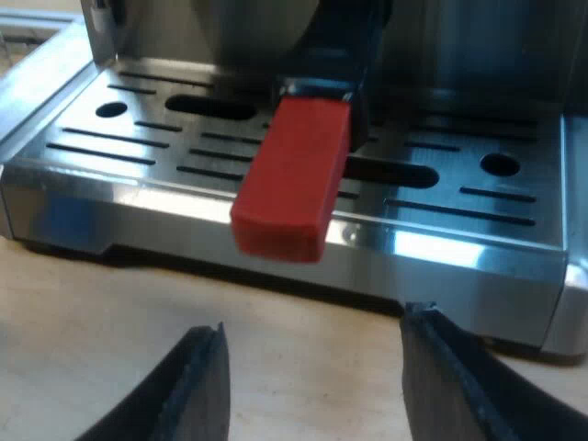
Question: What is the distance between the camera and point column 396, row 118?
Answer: 31.4 centimeters, roughly.

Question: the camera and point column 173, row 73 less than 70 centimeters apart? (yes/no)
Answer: Yes

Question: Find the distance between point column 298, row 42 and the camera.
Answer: 16.7 centimeters.

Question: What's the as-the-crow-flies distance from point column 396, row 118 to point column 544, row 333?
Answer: 13.8 centimeters or so.

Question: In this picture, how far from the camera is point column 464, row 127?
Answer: 30.4 centimeters or so.

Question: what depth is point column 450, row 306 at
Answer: Depth: 25.3 centimeters.

